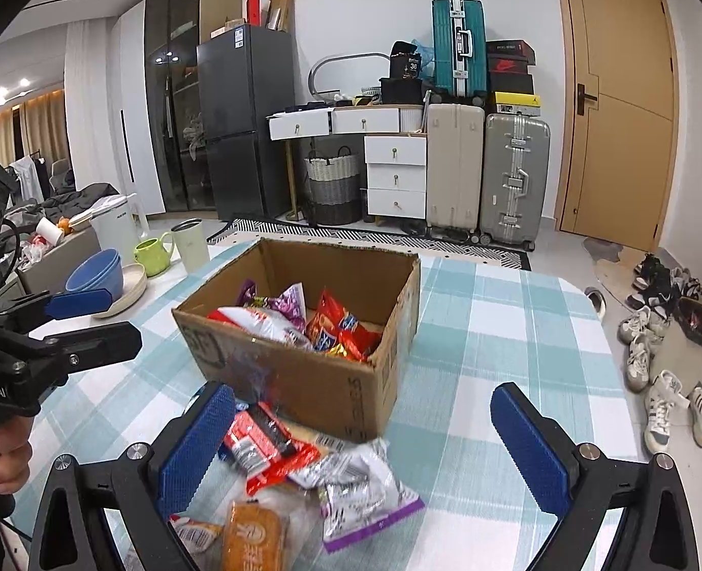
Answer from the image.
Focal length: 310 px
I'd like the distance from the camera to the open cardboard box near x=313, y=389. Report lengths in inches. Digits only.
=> 8.6
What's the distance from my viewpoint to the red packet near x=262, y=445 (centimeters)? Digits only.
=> 19.9
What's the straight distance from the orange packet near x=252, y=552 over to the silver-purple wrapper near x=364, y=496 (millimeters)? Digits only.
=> 83
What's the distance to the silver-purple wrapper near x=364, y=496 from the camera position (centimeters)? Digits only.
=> 16.4
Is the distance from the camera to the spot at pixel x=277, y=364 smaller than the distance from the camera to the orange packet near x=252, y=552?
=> no
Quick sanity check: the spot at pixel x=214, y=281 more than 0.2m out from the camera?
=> yes
